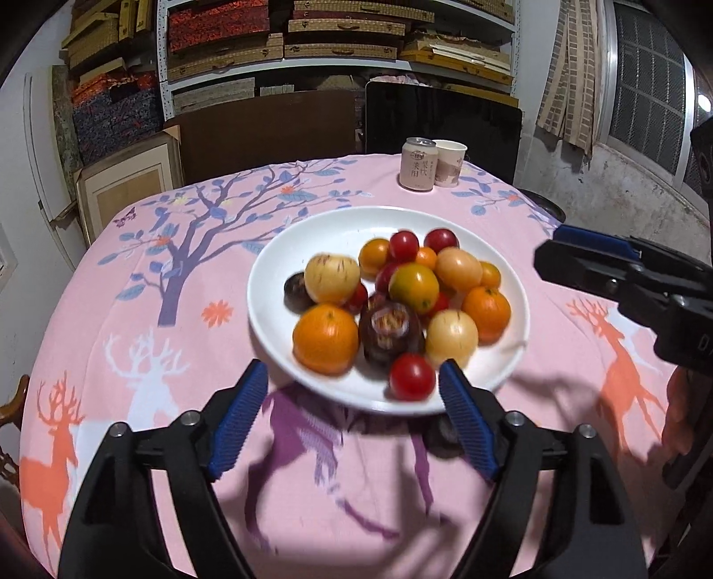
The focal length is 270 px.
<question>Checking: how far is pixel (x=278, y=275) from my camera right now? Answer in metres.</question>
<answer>0.258 metres</answer>
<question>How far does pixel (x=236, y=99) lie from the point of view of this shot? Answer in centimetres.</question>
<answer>93.9 centimetres</answer>
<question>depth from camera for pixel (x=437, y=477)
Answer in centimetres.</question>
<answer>14.6 centimetres</answer>
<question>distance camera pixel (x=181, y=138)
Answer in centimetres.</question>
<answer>91.2 centimetres</answer>
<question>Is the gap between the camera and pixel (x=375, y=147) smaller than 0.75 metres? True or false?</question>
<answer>false</answer>
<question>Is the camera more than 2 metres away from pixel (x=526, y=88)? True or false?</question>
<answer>false</answer>
